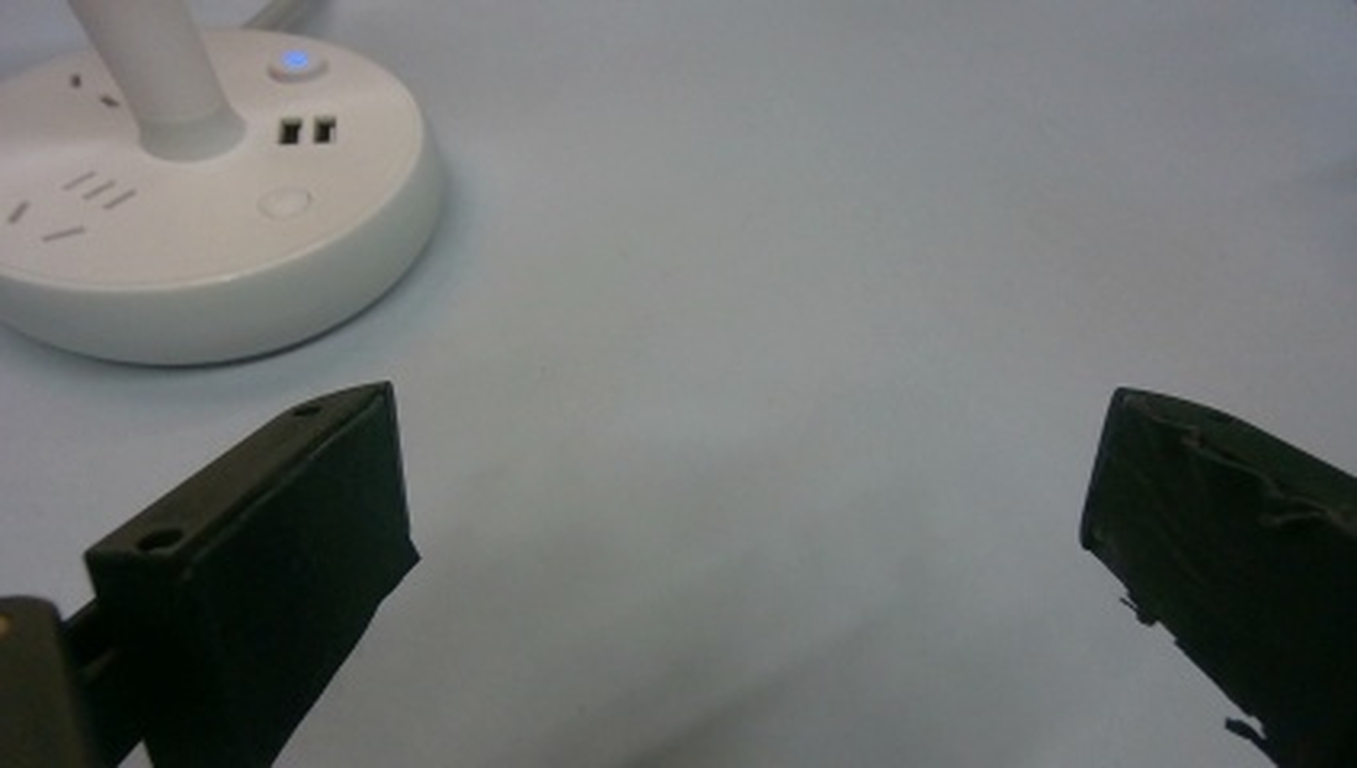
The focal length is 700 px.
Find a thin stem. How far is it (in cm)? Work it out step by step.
Location: (158, 75)
Edges: (122, 88), (202, 48)
Size in the image = √((202 - 122)² + (88 - 48)²) = 89 px
Physical size ≈ 2.0 cm
Depth = focal length × physical size / size in the image = 700 × 2.0 / 89 = 15.7 cm
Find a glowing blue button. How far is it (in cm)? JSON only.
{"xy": [292, 62], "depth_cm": 19.9}
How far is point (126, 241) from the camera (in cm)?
15.4
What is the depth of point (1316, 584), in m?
0.060
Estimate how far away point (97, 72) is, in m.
0.189
